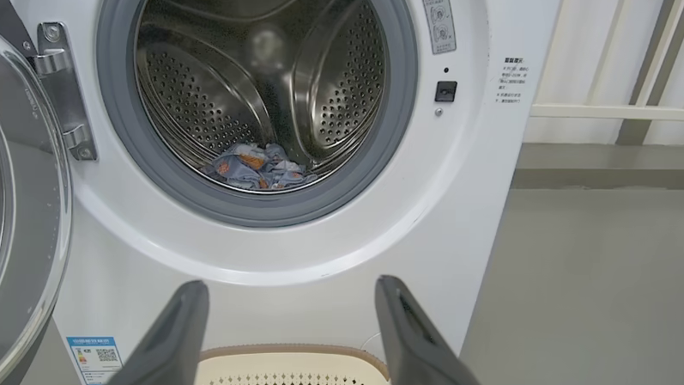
ok so pixel x=568, y=128 and pixel x=233, y=179, which one is further away from the camera in this shot
Options: pixel x=568, y=128 | pixel x=233, y=179
Answer:
pixel x=568, y=128
ok so pixel x=417, y=190 and pixel x=656, y=206, which one is further away from the camera in this shot
Options: pixel x=656, y=206 | pixel x=417, y=190
Answer:
pixel x=656, y=206
ok so pixel x=456, y=244 and pixel x=572, y=190, which one is further away from the camera in this shot
Options: pixel x=456, y=244 | pixel x=572, y=190
Answer:
pixel x=572, y=190
Need depth of pixel x=470, y=100 from the camera.
Options: 20.7 cm | 65.6 cm | 44.7 cm | 30.4 cm
Answer:
44.7 cm
I'd like to know the distance between pixel x=233, y=179 and pixel x=568, y=128.
Options: 130.1 cm | 222.1 cm
Answer:
130.1 cm
